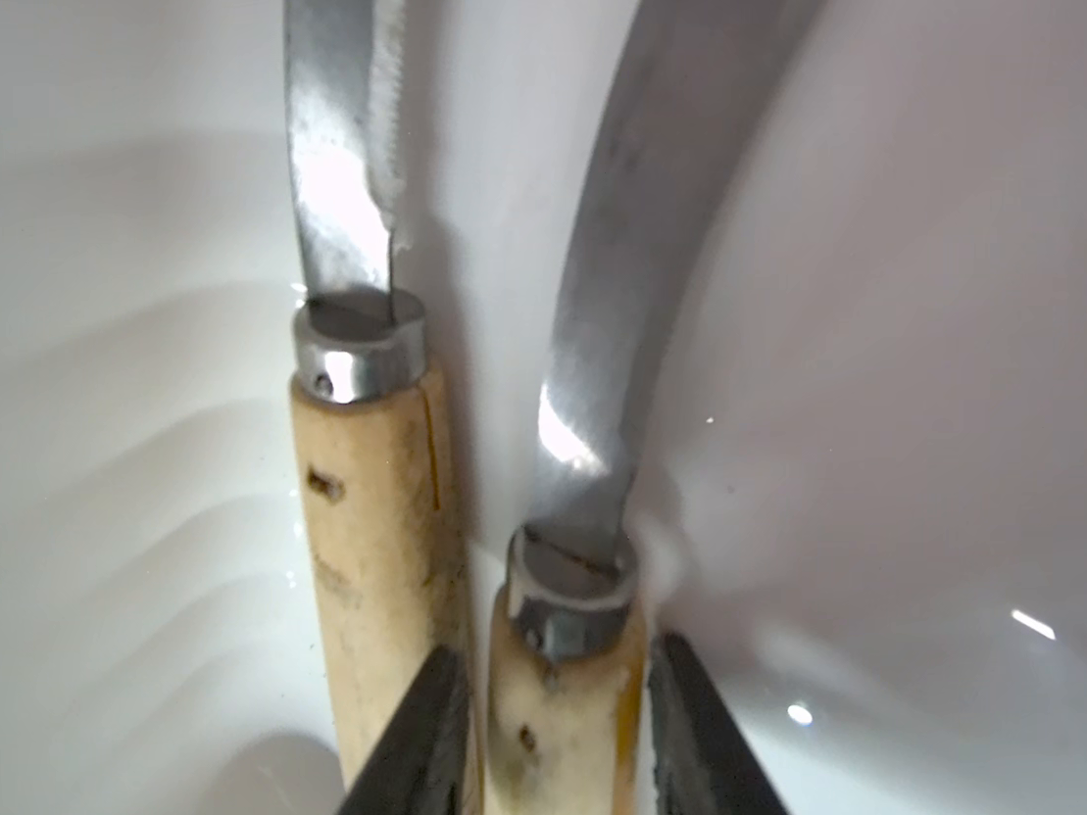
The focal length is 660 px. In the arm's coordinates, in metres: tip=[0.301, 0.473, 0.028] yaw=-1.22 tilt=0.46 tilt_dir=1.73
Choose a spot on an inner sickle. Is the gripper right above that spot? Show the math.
Inner sickle: pixel (558, 759)
Spot straight below the gripper: (564, 686)
Offset right in the image ≈ 0.004 m
Offset up in the image ≈ 0.003 m
Image right, in the arm's axes = (cos(yaw), sin(yaw)) = (cos(-1.22), sin(-1.22)) = (0.344, -0.939)
Image up, in the arm's axes = (-sin(yaw), cos(yaw)) = (0.939, 0.344)
Move = offset right * image right + offset up * image up = 0.004 * (0.344, -0.939) + 0.003 * (0.939, 0.344) = (0.004, -0.003) m
Target = tip + move = (0.301, 0.473) + (0.004, -0.003) = (0.305, 0.470) m
Length of the move = sqrt(0.004^2 + (-0.003)^2) = 0.005 m
Lined up (within 0.02 m)? 0.005 < 0.02, so yes
